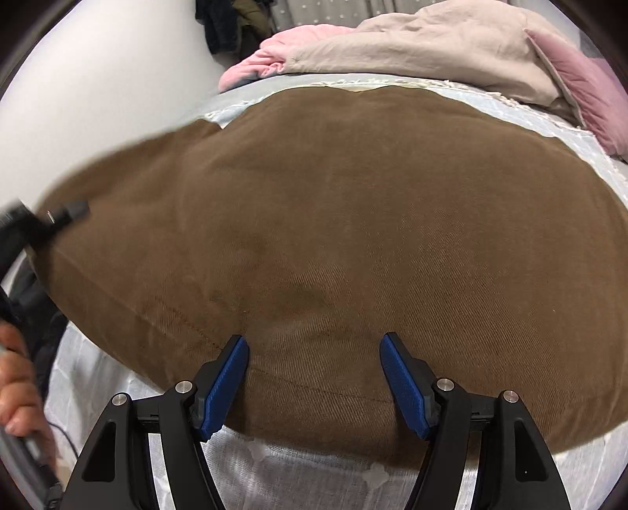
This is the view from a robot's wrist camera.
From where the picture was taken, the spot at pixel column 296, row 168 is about 167 mm away.
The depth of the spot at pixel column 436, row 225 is 125 mm.
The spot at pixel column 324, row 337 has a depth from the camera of 111 mm.
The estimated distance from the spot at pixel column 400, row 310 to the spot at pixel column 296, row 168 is 122 mm.
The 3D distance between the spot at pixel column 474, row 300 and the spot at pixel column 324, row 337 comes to 78 mm.
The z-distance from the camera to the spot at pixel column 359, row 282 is 121 mm.
